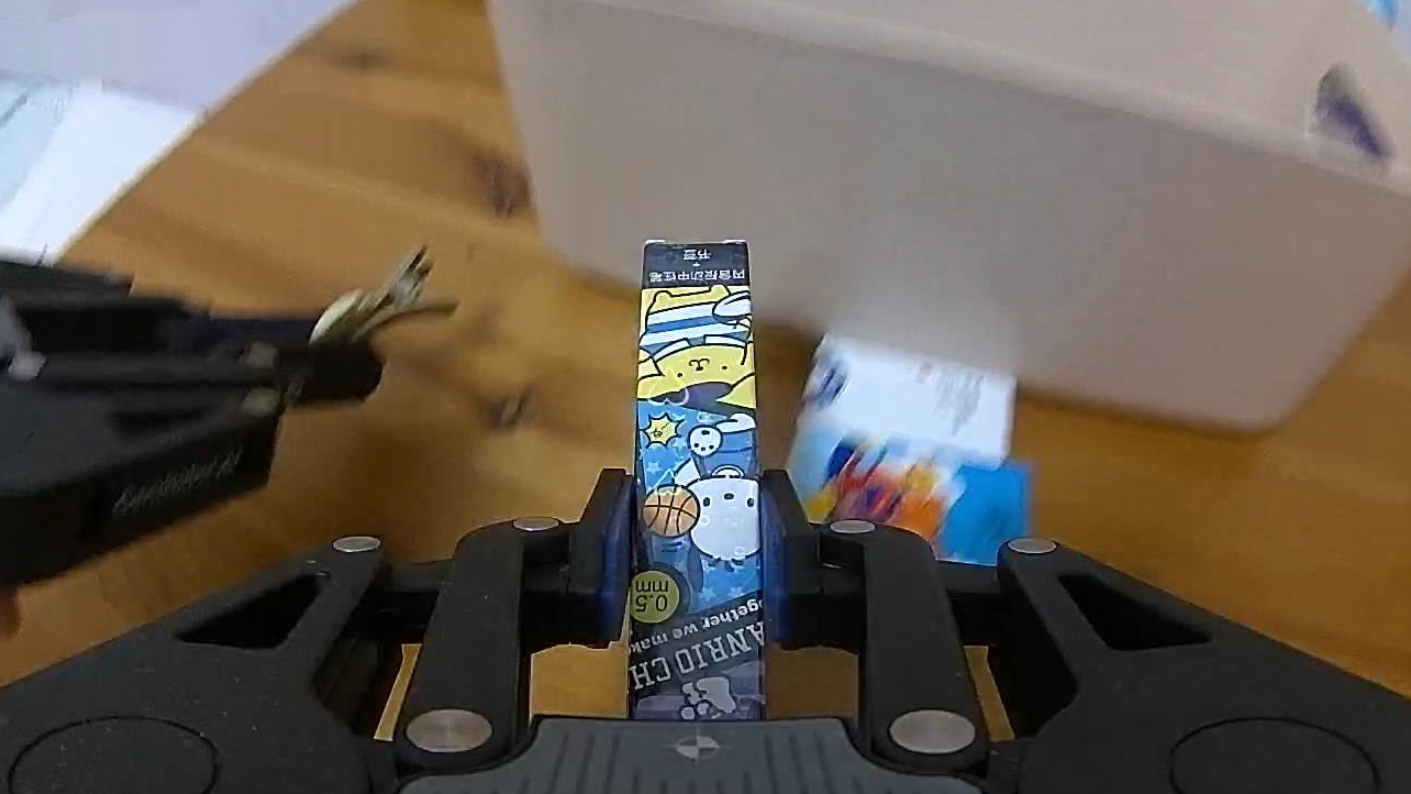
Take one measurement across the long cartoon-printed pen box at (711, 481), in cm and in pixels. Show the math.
Real size ≈ 2.0 cm
Edges: (634, 481), (758, 481)
Apparent size = 758 − 634 = 124 px
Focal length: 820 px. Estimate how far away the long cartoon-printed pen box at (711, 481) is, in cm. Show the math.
Depth = focal length × real size ÷ apparent size = 820 × 2.0 ÷ 124 = 13.2 cm
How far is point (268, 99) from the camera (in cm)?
37.1
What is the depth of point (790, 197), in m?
0.202
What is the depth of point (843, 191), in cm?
19.4
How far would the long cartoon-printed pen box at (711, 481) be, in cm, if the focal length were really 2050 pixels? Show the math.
Depth = focal length × real size ÷ apparent size = 2050 × 2.0 ÷ 124 = 33.1 cm
